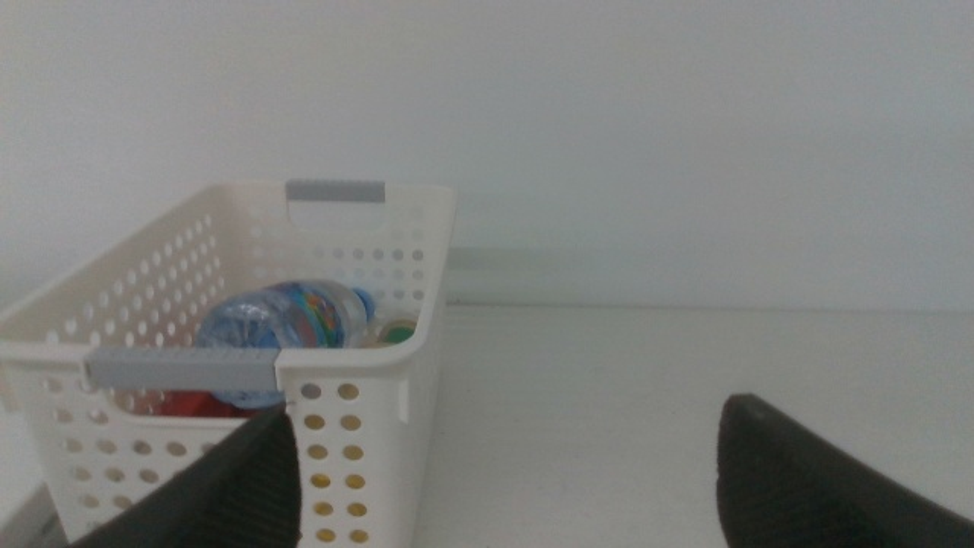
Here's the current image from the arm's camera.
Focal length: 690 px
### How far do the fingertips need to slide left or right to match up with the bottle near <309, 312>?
10.6 centimetres to the left

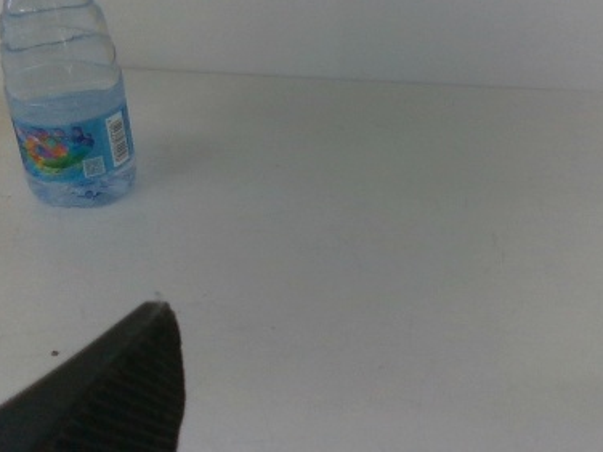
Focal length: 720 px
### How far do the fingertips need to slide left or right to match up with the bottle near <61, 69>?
17.5 centimetres to the left

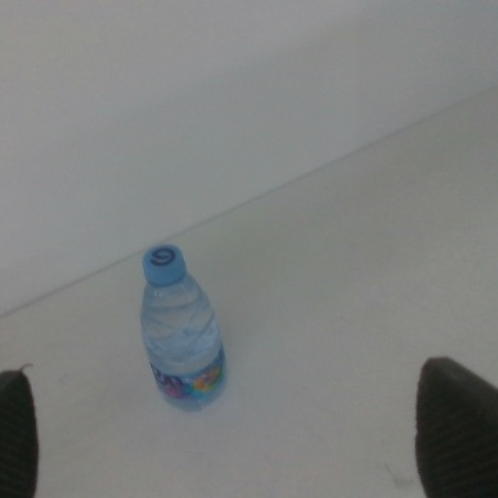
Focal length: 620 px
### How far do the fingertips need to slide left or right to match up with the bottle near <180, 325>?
2.3 centimetres to the left

